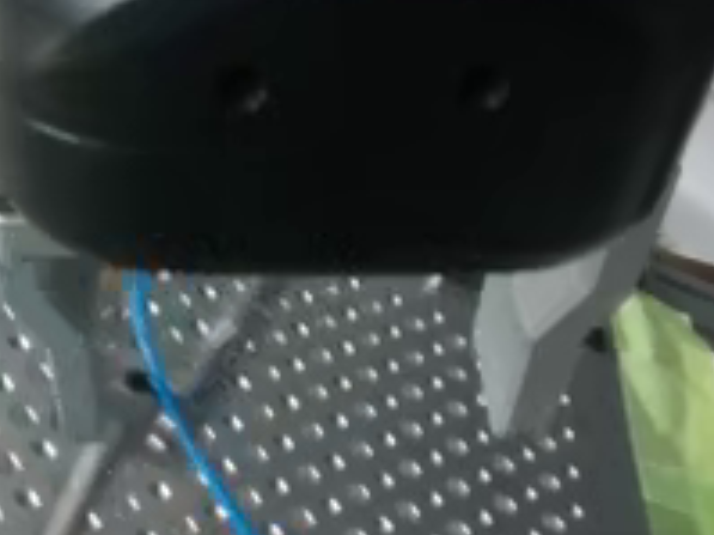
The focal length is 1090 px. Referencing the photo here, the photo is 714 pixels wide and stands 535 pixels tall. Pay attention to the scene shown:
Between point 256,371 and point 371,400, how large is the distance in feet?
0.157

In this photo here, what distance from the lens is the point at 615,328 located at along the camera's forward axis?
20.86 inches

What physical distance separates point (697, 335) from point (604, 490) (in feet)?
0.437

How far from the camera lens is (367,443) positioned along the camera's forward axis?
1.328 ft

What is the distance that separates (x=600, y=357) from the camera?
0.508 meters

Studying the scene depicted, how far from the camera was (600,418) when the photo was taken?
0.477 metres

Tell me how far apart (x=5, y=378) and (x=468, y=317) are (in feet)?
0.701

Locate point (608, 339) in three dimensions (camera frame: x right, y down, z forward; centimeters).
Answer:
(11.5, 3.4, 52.0)

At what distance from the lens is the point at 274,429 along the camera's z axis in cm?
38.9

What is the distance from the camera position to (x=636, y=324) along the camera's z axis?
21.01 inches

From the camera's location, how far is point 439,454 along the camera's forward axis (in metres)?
0.418

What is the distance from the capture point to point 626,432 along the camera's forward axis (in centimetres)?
47.8

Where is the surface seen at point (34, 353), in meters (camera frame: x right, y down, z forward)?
(-0.110, 0.029, 0.363)

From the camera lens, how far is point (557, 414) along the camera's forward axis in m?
0.465

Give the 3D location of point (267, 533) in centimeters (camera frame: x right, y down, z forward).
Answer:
(-2.9, 8.8, 35.4)

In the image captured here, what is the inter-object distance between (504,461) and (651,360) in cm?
11.8
